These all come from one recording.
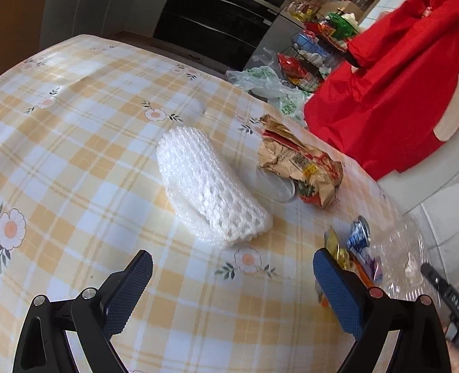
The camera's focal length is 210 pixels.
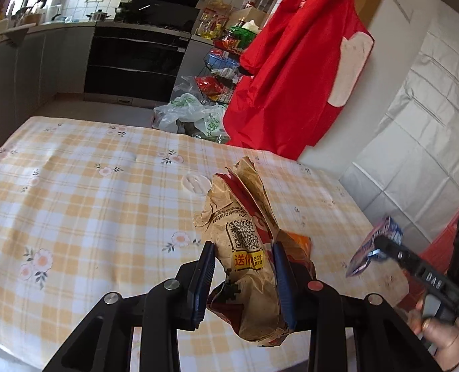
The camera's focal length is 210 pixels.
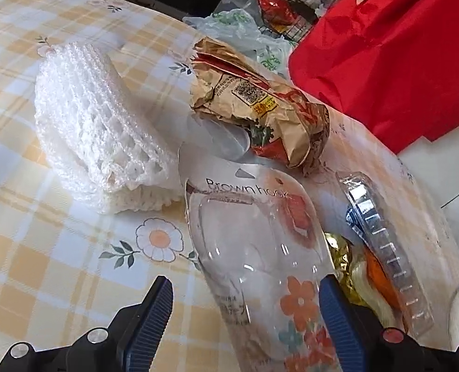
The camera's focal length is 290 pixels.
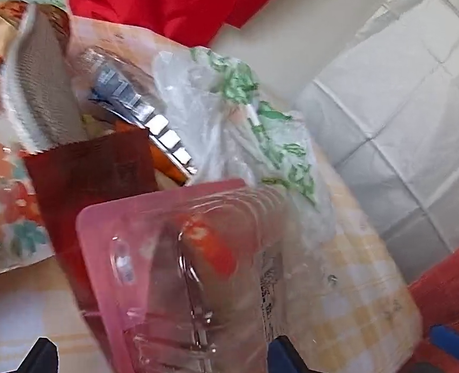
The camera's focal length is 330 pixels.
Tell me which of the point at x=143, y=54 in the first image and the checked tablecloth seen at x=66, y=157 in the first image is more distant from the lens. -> The point at x=143, y=54 in the first image
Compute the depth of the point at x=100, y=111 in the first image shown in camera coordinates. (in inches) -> Approx. 8.5 inches
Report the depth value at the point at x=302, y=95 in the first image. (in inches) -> Approx. 38.5 inches
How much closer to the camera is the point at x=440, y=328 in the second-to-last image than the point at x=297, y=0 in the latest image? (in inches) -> 11.7 inches
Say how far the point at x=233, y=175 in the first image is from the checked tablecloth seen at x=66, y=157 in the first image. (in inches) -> Approx. 7.0 inches
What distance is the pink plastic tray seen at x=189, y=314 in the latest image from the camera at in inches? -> Approx. 3.9 inches
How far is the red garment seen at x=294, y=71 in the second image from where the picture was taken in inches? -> Approx. 20.0 inches
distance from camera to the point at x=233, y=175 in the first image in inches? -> Approx. 7.3 inches
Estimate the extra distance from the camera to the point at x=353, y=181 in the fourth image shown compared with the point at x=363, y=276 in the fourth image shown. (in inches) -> Approx. 15.7 inches
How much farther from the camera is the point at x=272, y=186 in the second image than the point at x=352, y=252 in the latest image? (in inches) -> 4.7 inches
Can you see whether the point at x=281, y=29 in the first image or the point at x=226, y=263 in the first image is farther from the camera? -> The point at x=281, y=29 in the first image
